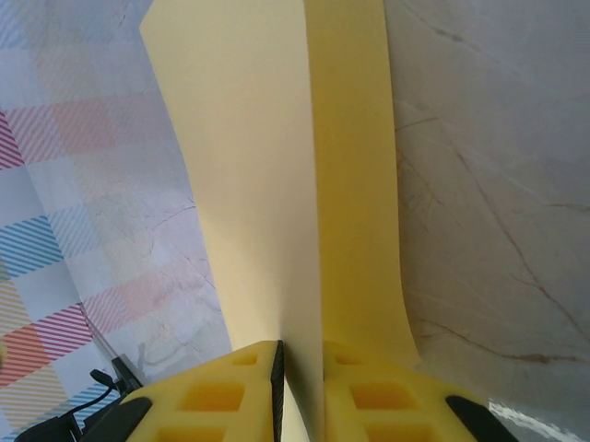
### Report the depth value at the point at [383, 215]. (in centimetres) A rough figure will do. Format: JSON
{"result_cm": 8}

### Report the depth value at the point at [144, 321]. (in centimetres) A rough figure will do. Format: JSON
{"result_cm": 31}

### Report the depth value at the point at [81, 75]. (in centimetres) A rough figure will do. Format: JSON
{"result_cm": 21}

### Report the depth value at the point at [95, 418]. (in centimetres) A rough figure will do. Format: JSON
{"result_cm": 40}

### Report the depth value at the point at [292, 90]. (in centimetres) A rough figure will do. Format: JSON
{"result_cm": 7}

